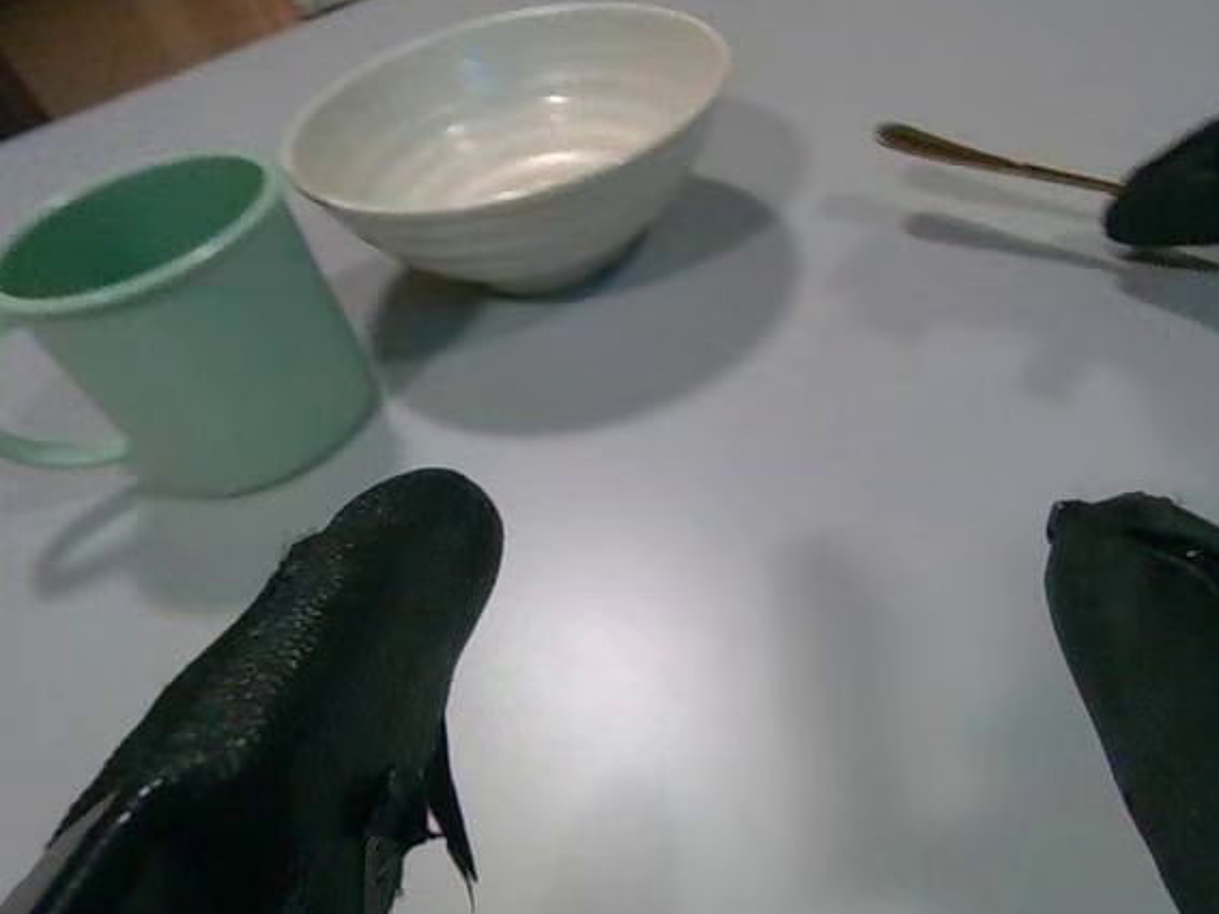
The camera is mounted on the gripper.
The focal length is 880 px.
Q: Estimate the bowl's real width, not how big it looks in the image. (in cm) Format: JSON
A: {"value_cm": 12.8}
Q: How far is the slender gold-coloured metal utensil handle at (899, 138) from where the picture was taken in cm? Format: JSON
A: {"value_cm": 31.8}
Q: what depth is the mug at
(in cm) Format: JSON
A: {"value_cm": 22.2}
Q: depth from camera for the bowl
(in cm) Format: JSON
A: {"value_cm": 36.4}
